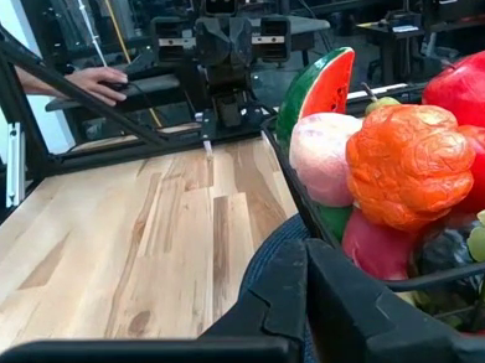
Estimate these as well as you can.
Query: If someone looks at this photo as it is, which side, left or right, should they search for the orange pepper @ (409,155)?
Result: right
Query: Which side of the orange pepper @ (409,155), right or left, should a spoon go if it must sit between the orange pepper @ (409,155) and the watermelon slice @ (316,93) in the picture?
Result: left
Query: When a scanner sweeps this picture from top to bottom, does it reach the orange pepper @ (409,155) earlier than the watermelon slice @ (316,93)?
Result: no
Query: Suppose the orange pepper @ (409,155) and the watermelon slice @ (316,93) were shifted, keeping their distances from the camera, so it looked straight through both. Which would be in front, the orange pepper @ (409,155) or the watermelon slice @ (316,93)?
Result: the orange pepper
